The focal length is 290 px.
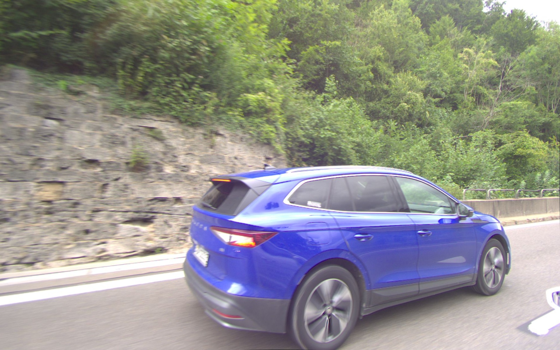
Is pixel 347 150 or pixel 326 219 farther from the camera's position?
pixel 347 150

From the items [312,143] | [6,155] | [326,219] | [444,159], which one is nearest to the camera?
[326,219]

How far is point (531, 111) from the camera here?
117ft

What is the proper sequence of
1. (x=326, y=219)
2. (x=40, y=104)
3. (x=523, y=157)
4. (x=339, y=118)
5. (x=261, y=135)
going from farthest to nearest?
(x=523, y=157) > (x=339, y=118) > (x=261, y=135) > (x=40, y=104) > (x=326, y=219)

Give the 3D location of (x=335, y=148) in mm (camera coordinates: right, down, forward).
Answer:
(1985, -1032, 10620)

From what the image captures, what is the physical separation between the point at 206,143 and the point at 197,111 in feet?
2.60

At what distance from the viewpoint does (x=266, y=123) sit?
7761mm

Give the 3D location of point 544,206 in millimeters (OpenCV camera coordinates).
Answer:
(12712, 1391, 13927)

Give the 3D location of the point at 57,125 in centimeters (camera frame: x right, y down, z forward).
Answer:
(-423, -93, 540)

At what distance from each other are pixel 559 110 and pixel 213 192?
195ft

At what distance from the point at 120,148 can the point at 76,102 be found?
121 centimetres

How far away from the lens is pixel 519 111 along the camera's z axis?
1318 inches

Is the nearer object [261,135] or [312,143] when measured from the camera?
[261,135]

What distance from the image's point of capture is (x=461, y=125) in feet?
99.7

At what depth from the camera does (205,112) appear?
7.03 metres

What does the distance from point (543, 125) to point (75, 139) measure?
5101cm

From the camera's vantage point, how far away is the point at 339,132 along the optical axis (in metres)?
9.96

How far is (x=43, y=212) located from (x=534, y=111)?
47.5m

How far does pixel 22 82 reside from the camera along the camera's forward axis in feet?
17.5

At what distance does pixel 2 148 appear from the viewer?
192 inches

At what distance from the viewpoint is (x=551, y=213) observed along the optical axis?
12.6m

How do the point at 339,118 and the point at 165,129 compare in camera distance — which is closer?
the point at 165,129

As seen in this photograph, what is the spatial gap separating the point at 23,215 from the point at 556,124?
5276 centimetres
